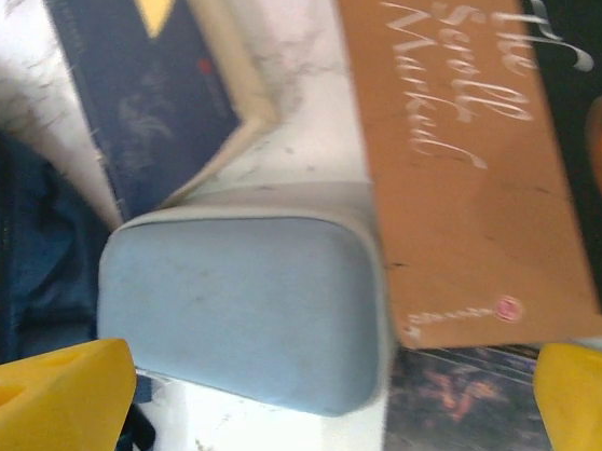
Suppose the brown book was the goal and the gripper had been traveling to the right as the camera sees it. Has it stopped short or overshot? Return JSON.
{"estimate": "stopped short"}
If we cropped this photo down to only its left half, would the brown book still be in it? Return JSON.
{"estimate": "no"}
